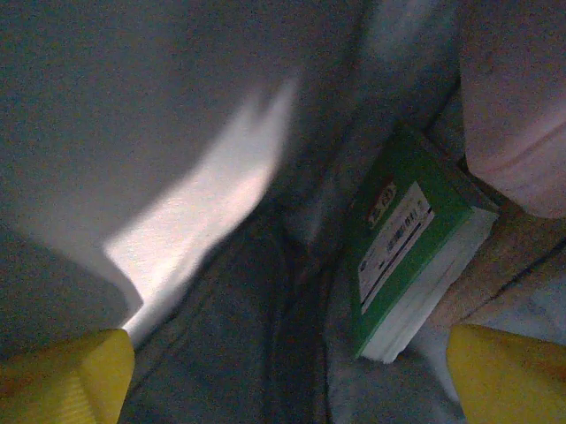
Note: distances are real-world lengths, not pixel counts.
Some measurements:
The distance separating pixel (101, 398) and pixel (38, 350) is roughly 18 millimetres.
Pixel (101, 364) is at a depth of 80 millimetres.
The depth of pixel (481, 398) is 79 millimetres.
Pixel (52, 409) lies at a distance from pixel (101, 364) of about 16 millimetres.
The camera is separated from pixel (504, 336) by 81 millimetres.
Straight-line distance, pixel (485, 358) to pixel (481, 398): 11 millimetres.
